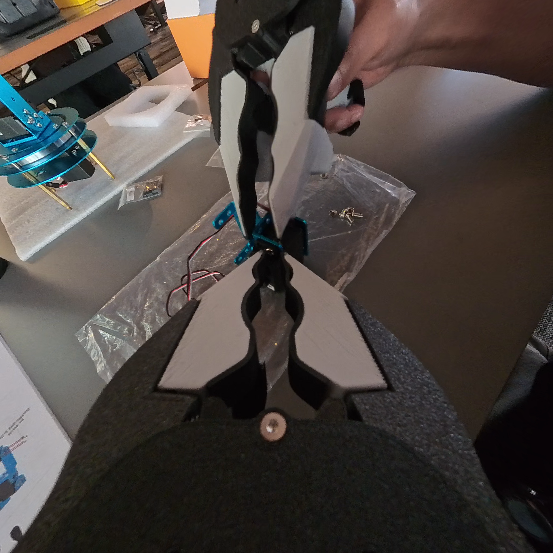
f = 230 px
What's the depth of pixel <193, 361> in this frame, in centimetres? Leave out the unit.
7.0
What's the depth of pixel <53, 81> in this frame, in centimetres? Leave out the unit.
84.5
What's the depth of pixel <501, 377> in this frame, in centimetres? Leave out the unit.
13.9
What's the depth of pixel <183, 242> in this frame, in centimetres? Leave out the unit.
24.7
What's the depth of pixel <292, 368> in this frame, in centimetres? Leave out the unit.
7.4
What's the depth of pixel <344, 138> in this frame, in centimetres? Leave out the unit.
28.2
